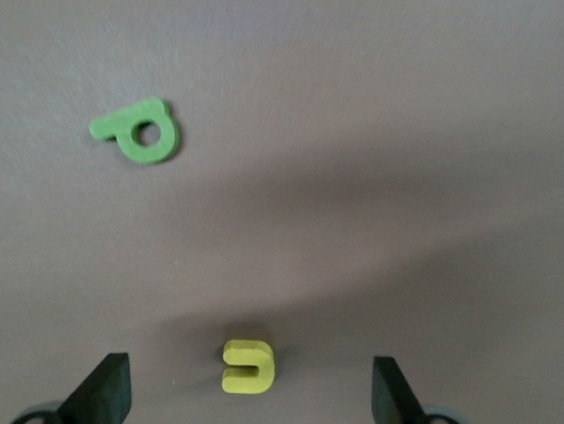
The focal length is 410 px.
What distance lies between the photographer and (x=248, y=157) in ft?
0.59

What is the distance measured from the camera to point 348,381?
0.650 feet

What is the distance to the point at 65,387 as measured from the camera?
0.632ft

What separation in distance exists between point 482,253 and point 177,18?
0.555 ft

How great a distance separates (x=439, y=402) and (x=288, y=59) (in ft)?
0.58

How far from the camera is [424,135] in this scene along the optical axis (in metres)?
0.18

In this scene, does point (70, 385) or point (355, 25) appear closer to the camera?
point (355, 25)

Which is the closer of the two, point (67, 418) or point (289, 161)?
point (67, 418)

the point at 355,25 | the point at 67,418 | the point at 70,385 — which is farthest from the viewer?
the point at 70,385

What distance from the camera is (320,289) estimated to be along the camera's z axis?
0.624 feet

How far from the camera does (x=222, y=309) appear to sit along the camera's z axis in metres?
0.19

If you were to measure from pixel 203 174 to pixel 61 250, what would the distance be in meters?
0.07

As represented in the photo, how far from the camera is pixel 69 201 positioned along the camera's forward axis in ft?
0.59

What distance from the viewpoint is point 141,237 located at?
183 mm

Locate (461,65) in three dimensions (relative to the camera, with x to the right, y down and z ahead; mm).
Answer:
(77, -63, 176)

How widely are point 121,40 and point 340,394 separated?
0.19 meters

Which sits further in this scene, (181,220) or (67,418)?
(181,220)

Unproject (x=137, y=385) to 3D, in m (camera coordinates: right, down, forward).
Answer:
(-0.069, 0.082, 0.194)

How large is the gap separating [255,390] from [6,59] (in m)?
0.18

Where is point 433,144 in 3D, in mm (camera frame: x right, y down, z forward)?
(66, -30, 181)

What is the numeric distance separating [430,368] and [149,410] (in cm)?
13.7

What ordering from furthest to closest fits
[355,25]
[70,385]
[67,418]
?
[70,385]
[355,25]
[67,418]

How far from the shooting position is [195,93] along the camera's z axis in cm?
17.4
